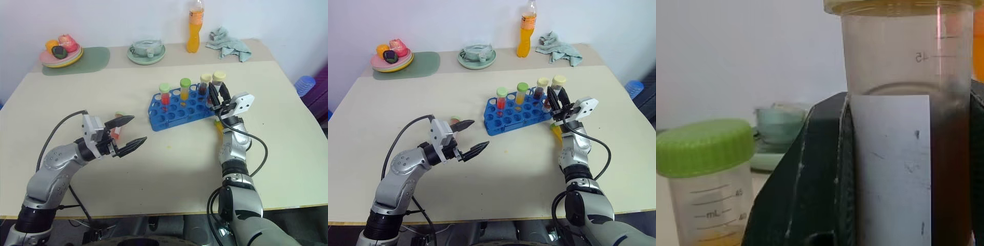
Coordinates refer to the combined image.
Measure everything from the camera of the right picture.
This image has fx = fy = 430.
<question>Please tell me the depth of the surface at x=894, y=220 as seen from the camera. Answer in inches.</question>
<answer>3.1 inches.</answer>
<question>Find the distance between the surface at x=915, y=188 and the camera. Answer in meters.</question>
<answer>0.075 meters.</answer>
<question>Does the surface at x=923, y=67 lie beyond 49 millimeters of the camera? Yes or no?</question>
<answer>Yes.</answer>
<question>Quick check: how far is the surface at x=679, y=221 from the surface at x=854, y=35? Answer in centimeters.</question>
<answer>11.3 centimeters.</answer>
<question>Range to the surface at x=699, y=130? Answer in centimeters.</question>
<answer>16.2 centimeters.</answer>
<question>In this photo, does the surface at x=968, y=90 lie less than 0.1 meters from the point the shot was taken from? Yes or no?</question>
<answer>Yes.</answer>
